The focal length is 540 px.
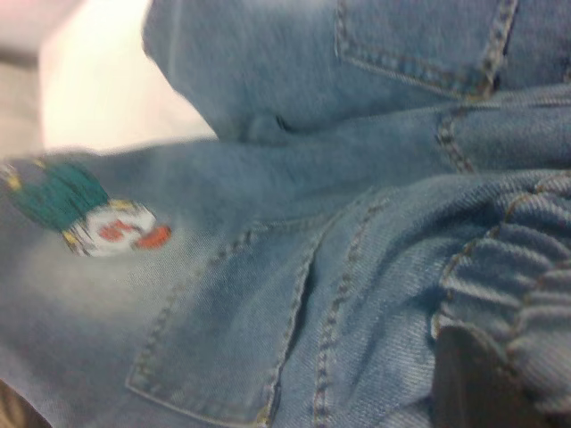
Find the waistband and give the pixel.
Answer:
(517, 294)

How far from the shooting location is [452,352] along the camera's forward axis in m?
0.108

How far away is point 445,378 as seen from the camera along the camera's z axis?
9.9 centimetres

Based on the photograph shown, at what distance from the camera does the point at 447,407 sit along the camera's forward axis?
0.090 m

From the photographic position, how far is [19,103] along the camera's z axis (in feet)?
2.843

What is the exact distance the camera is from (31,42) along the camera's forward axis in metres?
0.826

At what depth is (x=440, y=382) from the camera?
3.87 inches

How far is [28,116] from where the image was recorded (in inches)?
34.34

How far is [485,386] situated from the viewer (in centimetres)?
9.6
